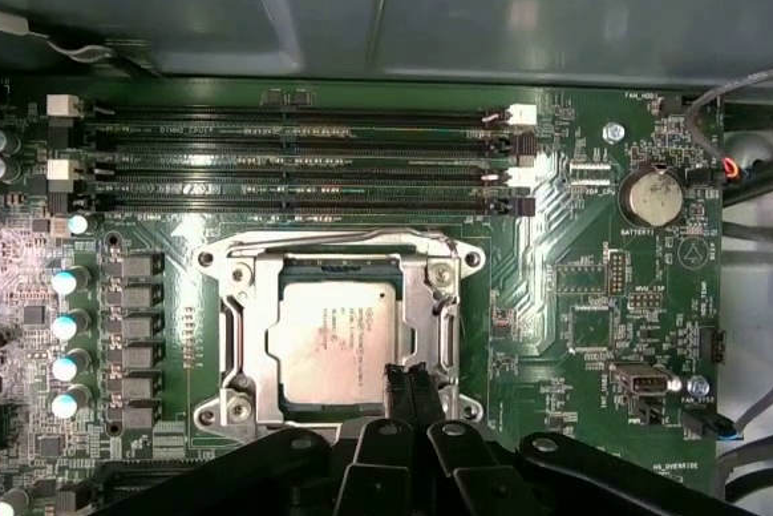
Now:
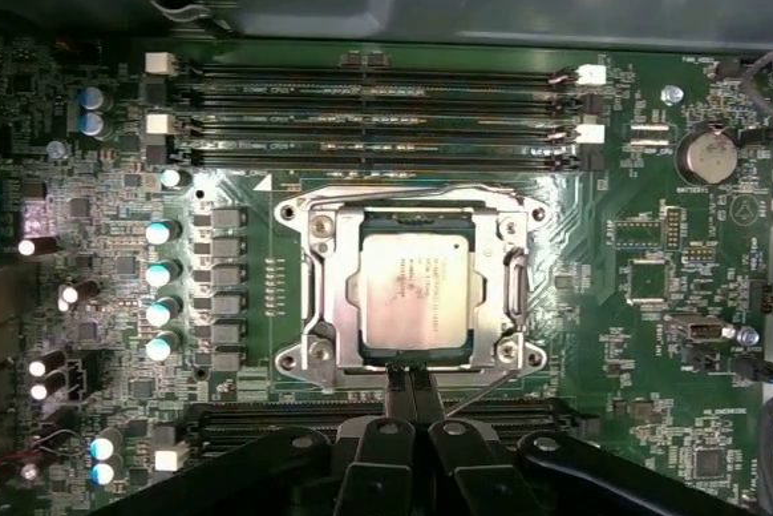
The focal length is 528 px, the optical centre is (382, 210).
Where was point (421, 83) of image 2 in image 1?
[346, 122]
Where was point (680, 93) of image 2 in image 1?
[622, 131]
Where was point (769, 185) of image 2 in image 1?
[718, 226]
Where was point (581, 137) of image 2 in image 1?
[513, 180]
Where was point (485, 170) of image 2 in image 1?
[415, 214]
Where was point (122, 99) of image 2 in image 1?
[31, 140]
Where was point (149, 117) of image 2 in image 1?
[50, 163]
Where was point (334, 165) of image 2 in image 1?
[254, 209]
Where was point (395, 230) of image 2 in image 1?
[317, 278]
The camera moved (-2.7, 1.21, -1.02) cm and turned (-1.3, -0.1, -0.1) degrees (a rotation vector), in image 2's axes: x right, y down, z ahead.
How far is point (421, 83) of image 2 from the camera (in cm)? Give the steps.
Same point in image 1: (346, 122)
Lens distortion: small
With the camera's turn undone = (346, 122) rotated by (1.3, 0.1, 0.1) degrees = (347, 110)
Disparity in x = 347 - 421 = -74 px
Pixels from centre = 347 - 382 = -35 px
Depth = (focal length · move right - pixels from centre · move ahead) / disparity = (528 · (-2.7) - (-35) · (-1.02)) / (-74) = (-1425.6 - 35.7) / (-74) = -1461.3 / (-74) = 19.7 cm
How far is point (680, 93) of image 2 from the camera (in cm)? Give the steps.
Same point in image 1: (622, 131)
Lens distortion: small
With the camera's turn undone = (622, 131) rotated by (1.3, 0.1, 0.1) degrees = (624, 119)
Disparity in x = 624 - 680 = -56 px
Pixels from centre = 624 - 382 = 242 px
Depth = (focal length · move right - pixels from centre · move ahead) / disparity = (528 · (-2.7) - 242 · (-1.02)) / (-56) = (-1425.6 - (-246.84)) / (-56) = -1178.76 / (-56) = 21.0 cm
